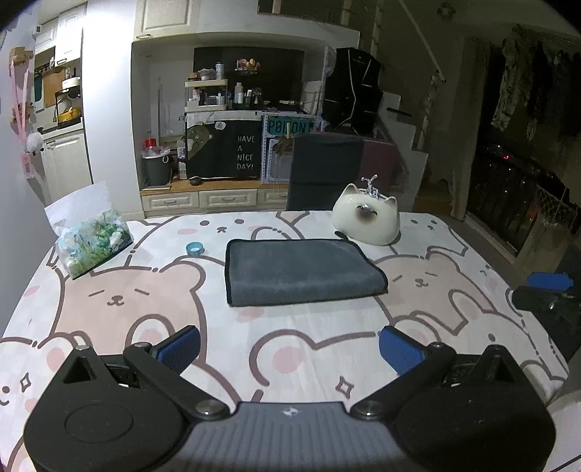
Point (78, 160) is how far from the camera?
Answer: About 1.60 m.
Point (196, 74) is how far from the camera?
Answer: About 1.64 m.
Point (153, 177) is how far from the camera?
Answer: About 1.95 m.
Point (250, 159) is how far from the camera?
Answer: About 2.08 m.
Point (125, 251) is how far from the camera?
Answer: About 0.54 m.
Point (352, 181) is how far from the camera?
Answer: About 1.41 m.
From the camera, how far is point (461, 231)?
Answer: About 2.47 m.
